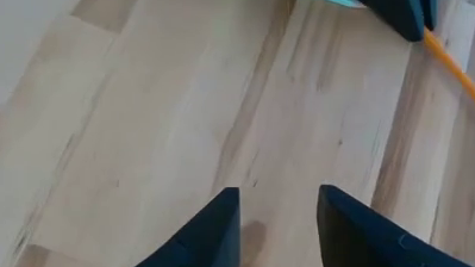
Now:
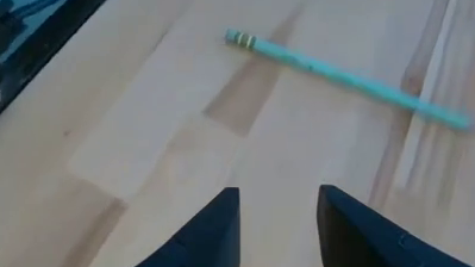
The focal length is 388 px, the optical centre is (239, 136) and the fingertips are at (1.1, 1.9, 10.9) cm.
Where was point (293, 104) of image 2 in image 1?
out of view
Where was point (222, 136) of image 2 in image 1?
[93, 36]
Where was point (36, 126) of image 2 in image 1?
out of view
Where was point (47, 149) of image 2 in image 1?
out of view
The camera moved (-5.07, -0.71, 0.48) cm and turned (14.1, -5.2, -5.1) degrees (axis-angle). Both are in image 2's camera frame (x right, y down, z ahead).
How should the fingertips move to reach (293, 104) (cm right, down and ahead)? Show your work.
Match in image 1: out of view, so can't triangulate
Estimated depth ~ 25.2 cm
Right of the camera = (x - centre x) * depth / focal length = (293 - 239) * 25.2 / 388 = 3.5 cm
Down from the camera = (y - centre y) * depth / focal length = (104 - 136) * 25.2 / 388 = -2.1 cm
Offset = (right, down, depth) - fingertips = (3.5, -2.1, 25.2) - (1.1, 1.9, 10.9) = (2.4, -4.0, 14.3) cm
Between the fingers? no
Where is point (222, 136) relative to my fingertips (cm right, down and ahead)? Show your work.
Match in image 1: (93, 36)
Lens distortion: small
Without the rotation = (93, 36) rotated by (-14.1, 5.2, 5.1) degrees = (141, 125)
Shift in x = 141 - 222 = -81 px
Pixels from centre = 141 - 239 = -98 px
Depth = (focal length * move right - pixels from centre * move ahead) / shift = (388 * (-5.07) - (-98) * 0.48) / (-81) = (-1967.16 - (-47.04)) / (-81) = -1920.12 / (-81) = 23.7 cm
Right of the camera = (x - centre x) * depth / focal length = (222 - 239) * 23.7 / 388 = -1.0 cm
Down from the camera = (y - centre y) * depth / focal length = (136 - 136) * 23.7 / 388 = 0.0 cm
Offset = (right, down, depth) - fingertips = (-1.0, 0.0, 23.7) - (1.1, 1.9, 10.9) = (-2.1, -1.9, 12.8) cm
Between the fingers? no
